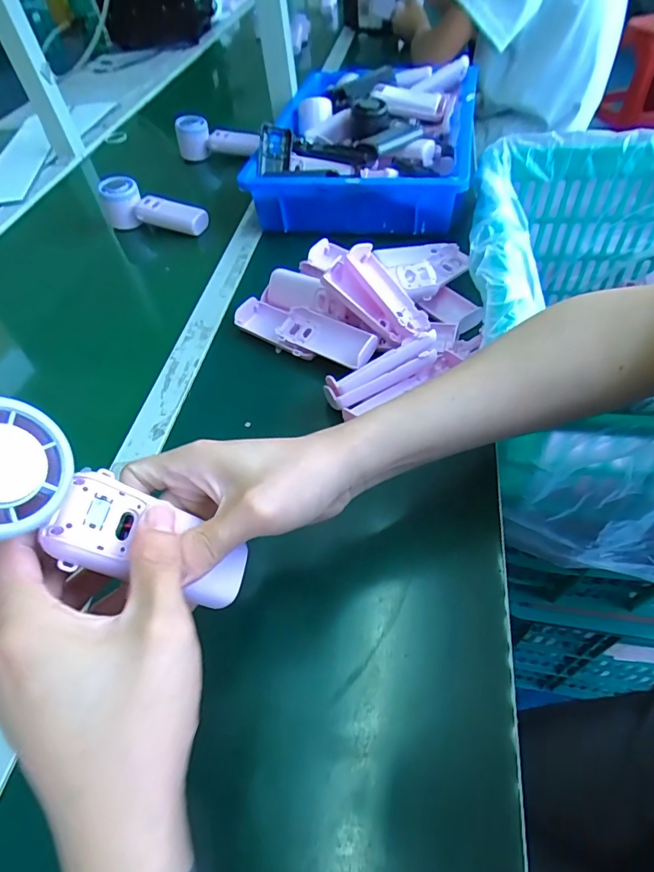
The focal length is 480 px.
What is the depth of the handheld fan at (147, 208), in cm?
69.7
